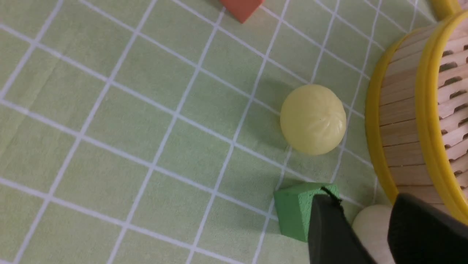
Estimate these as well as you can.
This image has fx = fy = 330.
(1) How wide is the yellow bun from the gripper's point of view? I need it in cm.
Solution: 5.0
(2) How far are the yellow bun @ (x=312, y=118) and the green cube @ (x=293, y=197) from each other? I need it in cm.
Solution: 6.0
